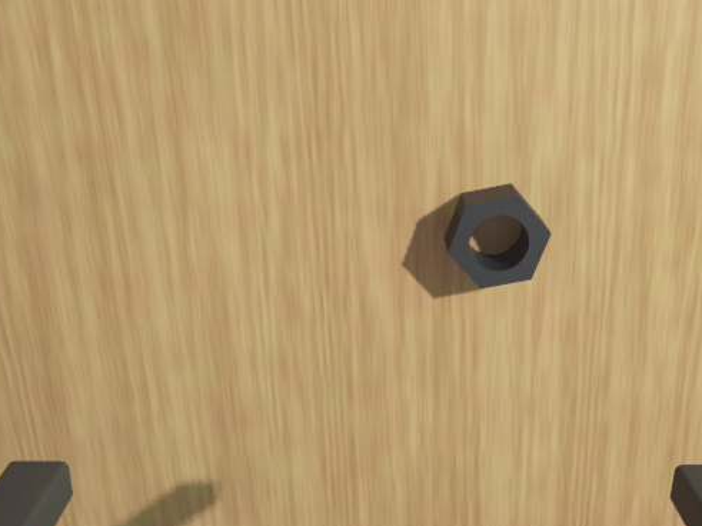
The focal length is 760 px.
Input: Verify: the point at [123, 388] has smaller depth from the camera than the point at [165, 52]. Yes or no?
Output: no
Input: Roughly how far is the point at [6, 260] from the nut near [508, 260] in the actual scene (millimeters)? Leave out the unit.
Output: 153
Input: At what distance from the camera does the nut near [508, 260] appear (millimeters)? Leave out the unit.
Output: 221
Input: Is the point at [554, 272] less than 97 mm away from where the picture was taken? Yes or no?
Output: no
Input: Depth of the point at [220, 116] from the viewer (millimeters)? Leave out the unit.
Output: 217
Input: How far from the camera would you say the point at [534, 315] is (millimeters)? Leave out the unit.
Output: 236
